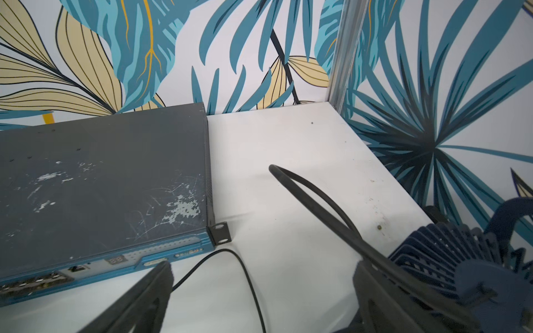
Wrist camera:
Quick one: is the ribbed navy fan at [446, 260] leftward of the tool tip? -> No
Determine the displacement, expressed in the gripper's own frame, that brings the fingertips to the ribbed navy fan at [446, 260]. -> 5.9 in right, 1.8 in down, 1.6 in forward
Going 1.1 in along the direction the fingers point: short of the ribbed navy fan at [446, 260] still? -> Yes
